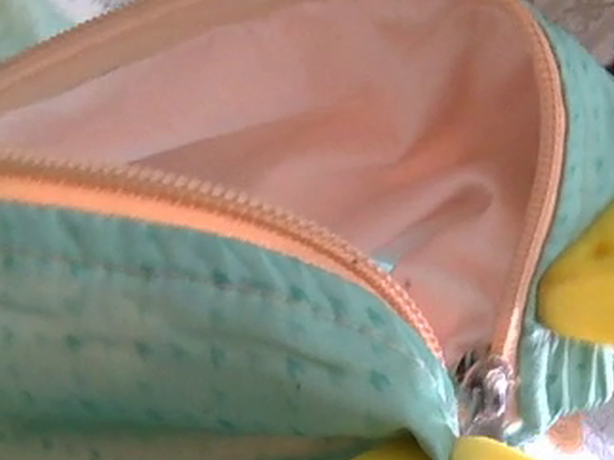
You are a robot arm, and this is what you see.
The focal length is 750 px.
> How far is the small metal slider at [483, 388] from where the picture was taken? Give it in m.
~0.135 metres
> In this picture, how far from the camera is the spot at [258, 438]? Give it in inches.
~3.9 inches
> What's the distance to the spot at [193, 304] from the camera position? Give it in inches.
~3.7 inches
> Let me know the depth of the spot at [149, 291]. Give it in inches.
~3.7 inches
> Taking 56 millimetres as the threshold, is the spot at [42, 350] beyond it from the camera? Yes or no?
Yes
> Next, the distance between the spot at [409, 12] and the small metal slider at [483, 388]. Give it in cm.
~7.9 centimetres
